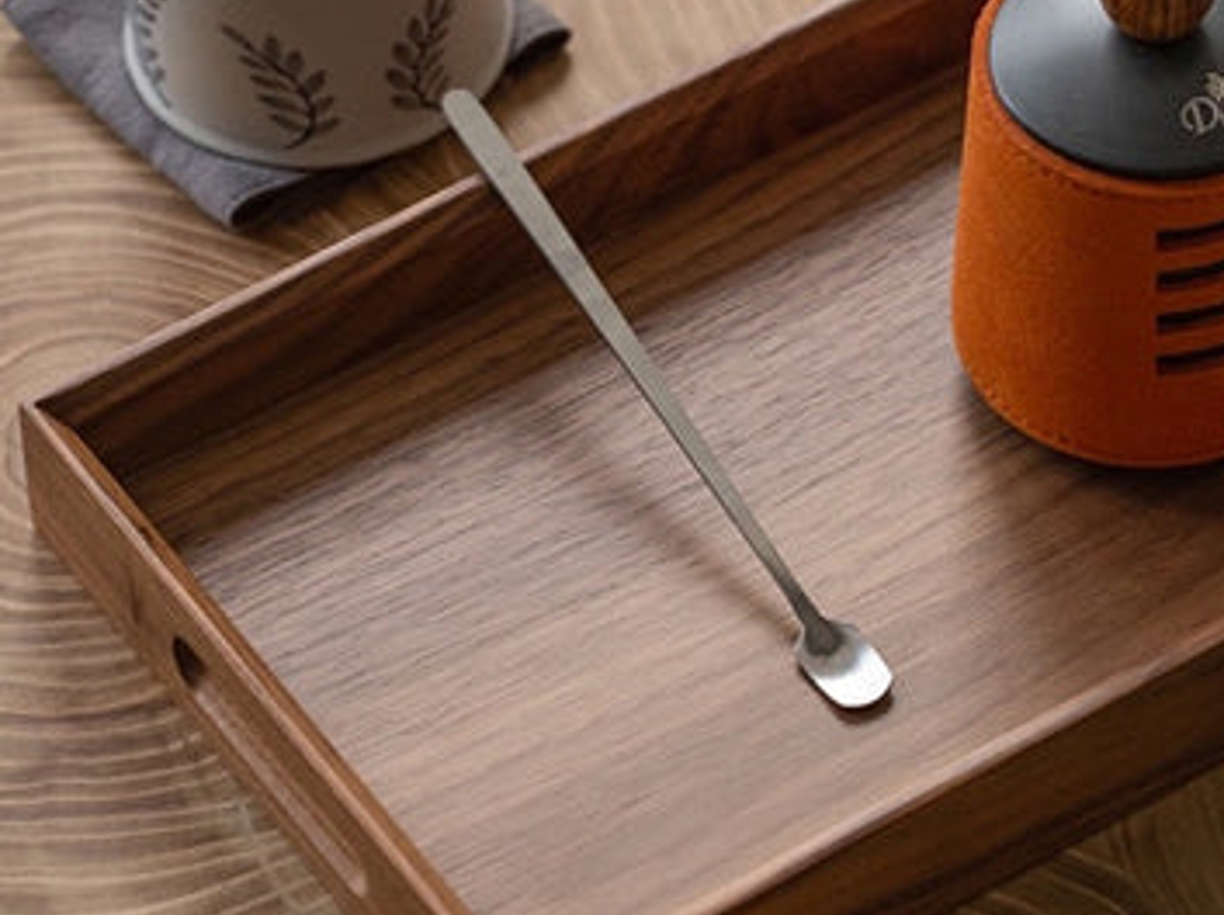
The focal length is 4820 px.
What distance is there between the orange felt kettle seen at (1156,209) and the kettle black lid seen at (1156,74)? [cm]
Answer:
Roughly 2.9 centimeters
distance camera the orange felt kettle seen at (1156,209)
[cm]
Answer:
Roughly 105.0 centimeters
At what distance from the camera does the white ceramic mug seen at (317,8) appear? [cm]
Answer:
Roughly 114.6 centimeters
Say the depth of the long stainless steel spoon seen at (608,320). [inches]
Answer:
Roughly 44.4 inches
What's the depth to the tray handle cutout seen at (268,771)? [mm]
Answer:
Roughly 1072 millimeters
